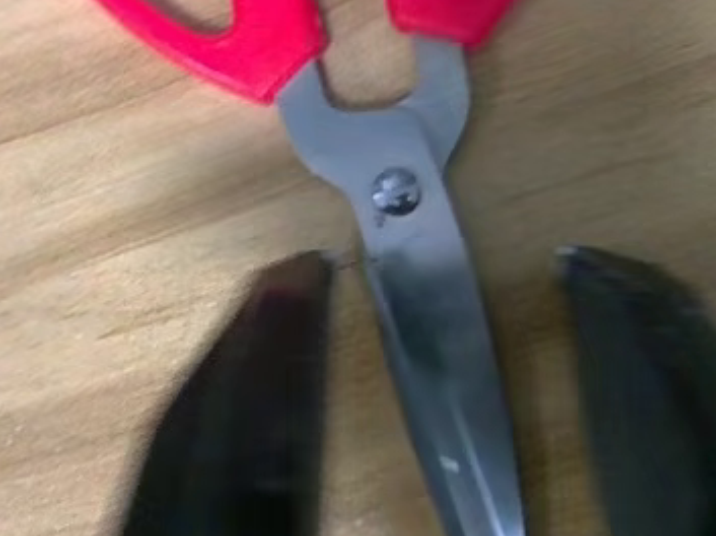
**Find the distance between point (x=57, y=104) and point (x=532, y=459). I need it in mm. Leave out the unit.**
88

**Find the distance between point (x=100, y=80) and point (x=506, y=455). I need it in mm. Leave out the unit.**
82

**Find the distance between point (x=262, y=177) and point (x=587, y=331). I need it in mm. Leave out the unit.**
51

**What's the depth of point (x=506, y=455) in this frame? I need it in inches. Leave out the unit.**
4.2

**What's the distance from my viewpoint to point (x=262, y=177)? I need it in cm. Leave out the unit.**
11.8

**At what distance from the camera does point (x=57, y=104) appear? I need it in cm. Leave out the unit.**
12.5

